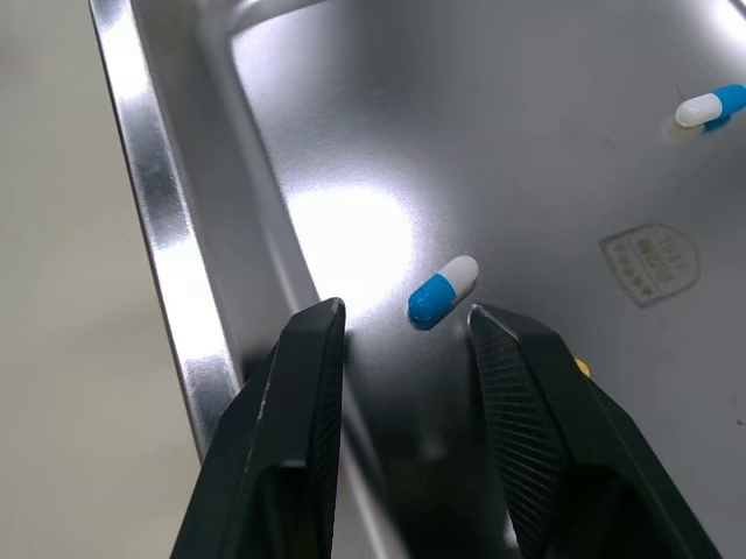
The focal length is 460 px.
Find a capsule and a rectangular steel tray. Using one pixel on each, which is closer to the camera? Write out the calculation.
Capsule: at (431, 302), depth ≈ 10.9 cm
Rectangular steel tray: at (328, 148), depth ≈ 12.9 cm
Depths: 10.9 < 12.9
Answer: capsule
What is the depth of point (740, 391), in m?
0.107
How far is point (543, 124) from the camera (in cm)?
13.2
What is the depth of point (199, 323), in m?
0.087
